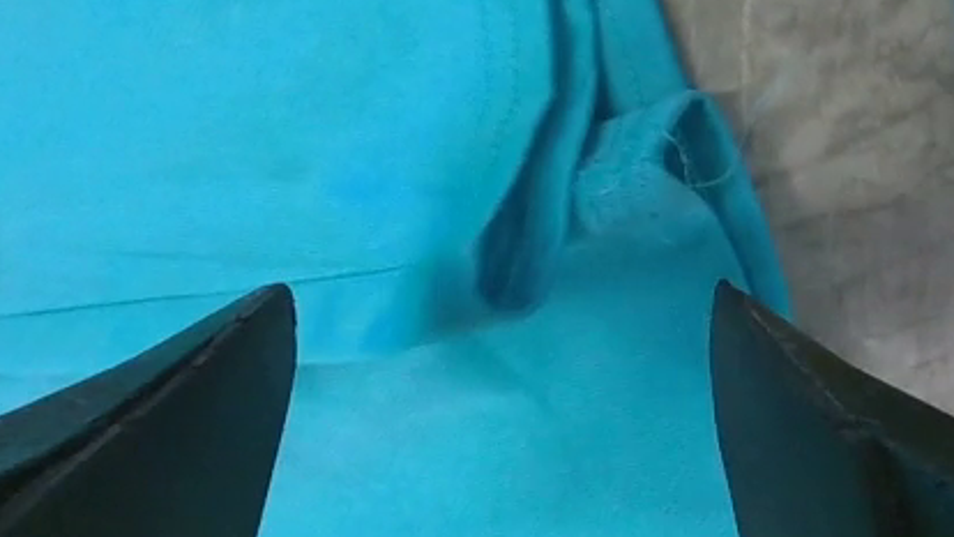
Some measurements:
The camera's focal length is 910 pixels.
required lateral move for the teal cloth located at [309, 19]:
left
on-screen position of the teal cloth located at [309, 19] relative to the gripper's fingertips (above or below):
above
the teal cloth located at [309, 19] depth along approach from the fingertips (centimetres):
8
